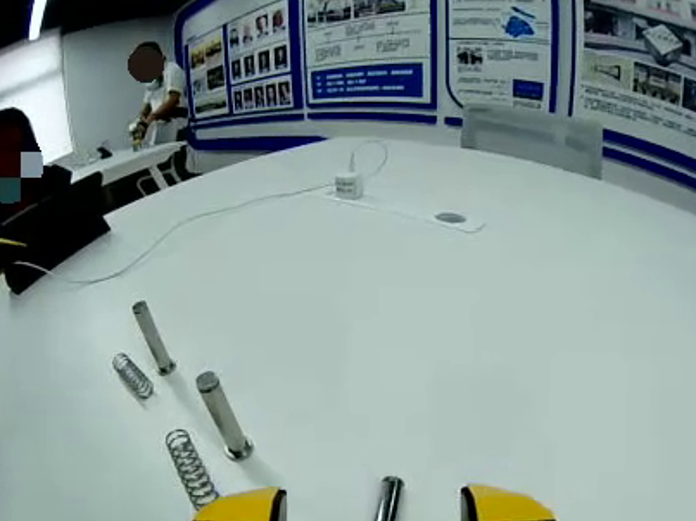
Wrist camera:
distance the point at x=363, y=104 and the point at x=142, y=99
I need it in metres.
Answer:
3.13
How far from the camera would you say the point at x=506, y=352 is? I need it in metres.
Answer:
0.24
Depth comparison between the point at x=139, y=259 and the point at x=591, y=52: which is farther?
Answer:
point at x=591, y=52
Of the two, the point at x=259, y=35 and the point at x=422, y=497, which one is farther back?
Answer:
point at x=259, y=35
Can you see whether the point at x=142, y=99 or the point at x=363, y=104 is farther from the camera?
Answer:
point at x=142, y=99
